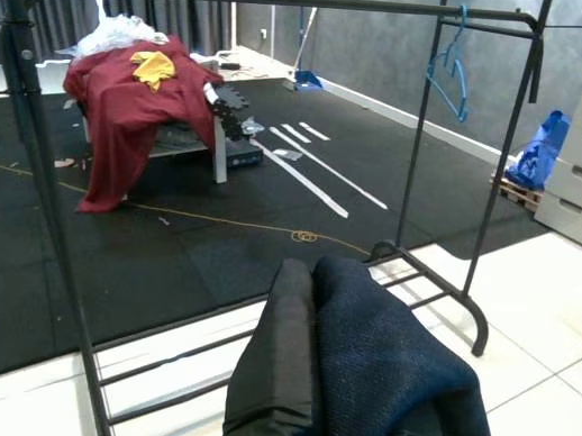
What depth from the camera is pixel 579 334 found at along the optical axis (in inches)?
54.07

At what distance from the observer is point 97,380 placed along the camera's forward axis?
0.805 meters

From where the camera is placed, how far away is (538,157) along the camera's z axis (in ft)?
7.259

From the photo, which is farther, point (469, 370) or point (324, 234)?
point (324, 234)

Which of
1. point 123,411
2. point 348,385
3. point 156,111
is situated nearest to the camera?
point 348,385

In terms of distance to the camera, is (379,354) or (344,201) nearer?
(379,354)

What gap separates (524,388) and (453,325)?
9.76 inches

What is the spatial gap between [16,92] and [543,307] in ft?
4.997

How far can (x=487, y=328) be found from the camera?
1.258 metres

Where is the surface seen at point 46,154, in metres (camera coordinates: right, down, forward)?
(-0.351, -0.091, 0.648)

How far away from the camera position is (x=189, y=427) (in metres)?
1.027

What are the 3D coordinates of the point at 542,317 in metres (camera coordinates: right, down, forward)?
(0.772, 0.307, 1.428)

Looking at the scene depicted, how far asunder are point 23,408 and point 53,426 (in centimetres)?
9.7

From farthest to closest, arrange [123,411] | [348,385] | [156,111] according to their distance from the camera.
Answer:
[156,111], [123,411], [348,385]

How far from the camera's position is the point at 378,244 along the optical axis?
1577mm

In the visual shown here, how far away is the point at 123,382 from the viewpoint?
3.666 feet

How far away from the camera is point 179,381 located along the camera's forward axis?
1.132 m

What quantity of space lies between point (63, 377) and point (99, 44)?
153.7 centimetres

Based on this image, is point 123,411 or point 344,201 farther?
point 344,201

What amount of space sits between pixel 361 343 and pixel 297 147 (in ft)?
8.162

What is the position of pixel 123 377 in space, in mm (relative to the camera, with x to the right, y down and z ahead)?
(-374, 354, 1006)

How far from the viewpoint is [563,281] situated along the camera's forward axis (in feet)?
5.258

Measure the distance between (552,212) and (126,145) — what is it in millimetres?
1761
